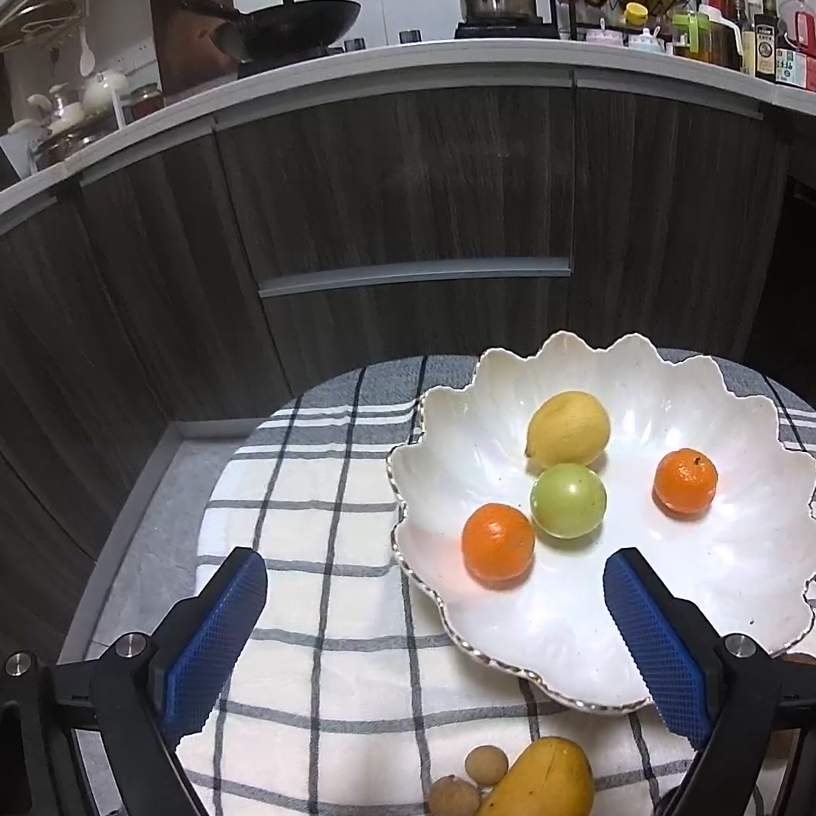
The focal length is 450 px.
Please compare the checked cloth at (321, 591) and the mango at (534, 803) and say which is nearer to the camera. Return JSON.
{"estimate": "mango"}

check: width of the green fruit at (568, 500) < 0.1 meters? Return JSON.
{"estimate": true}

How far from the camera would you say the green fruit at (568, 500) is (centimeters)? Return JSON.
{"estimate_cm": 26.0}

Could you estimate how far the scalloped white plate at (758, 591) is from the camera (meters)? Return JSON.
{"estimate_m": 0.217}

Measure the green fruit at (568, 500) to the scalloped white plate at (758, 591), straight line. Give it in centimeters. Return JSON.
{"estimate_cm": 14.3}

